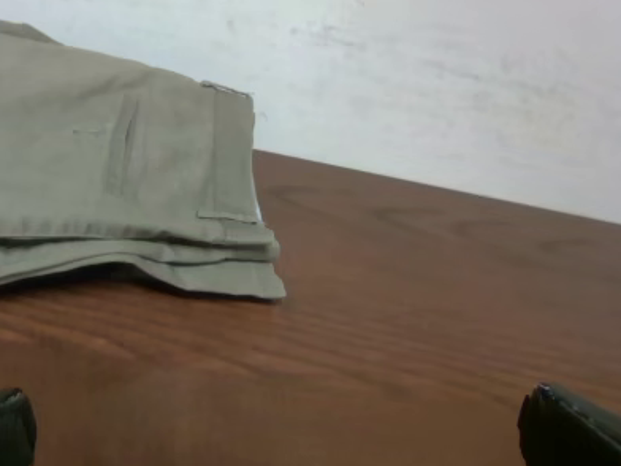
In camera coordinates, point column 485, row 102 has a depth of 608 mm.
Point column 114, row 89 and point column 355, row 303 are 272 mm apart.
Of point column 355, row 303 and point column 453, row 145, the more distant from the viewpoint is point column 453, row 145.
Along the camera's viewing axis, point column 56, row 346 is 301 mm out.
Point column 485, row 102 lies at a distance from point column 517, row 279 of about 219 mm.
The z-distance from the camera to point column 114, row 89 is 432 mm.
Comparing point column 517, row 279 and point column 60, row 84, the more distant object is point column 517, row 279.
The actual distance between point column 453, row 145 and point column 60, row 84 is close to 439 mm.
